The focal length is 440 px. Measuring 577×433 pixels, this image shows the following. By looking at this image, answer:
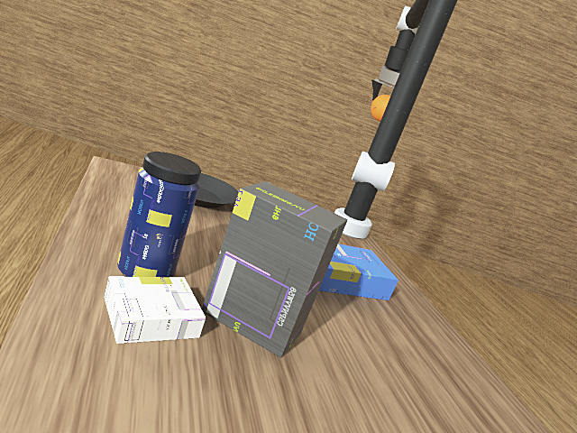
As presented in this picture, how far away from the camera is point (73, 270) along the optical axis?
483mm

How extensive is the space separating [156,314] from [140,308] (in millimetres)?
17

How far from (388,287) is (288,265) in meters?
0.279

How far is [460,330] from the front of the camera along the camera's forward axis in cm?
265.5

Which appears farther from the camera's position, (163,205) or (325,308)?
(325,308)

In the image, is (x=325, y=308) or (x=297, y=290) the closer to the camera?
(x=297, y=290)

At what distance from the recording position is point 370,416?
0.428 m

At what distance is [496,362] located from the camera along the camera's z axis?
8.014ft

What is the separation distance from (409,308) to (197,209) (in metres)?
0.383

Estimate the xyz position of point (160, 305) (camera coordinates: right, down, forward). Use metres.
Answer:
(-0.125, 0.087, 0.433)

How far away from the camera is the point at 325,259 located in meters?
0.445

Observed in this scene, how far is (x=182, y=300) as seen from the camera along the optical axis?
1.482ft

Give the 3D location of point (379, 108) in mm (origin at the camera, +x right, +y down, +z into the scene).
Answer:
(262, -311, 1273)

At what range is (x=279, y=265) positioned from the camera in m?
0.442

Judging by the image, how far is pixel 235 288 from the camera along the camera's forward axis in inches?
18.41

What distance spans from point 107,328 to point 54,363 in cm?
6.2

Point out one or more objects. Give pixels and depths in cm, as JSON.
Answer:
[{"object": "jar", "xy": [159, 216], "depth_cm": 46.8}, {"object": "box", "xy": [152, 308], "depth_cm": 42.3}]

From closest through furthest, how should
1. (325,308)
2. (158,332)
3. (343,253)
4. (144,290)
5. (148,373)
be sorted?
(148,373) < (158,332) < (144,290) < (325,308) < (343,253)
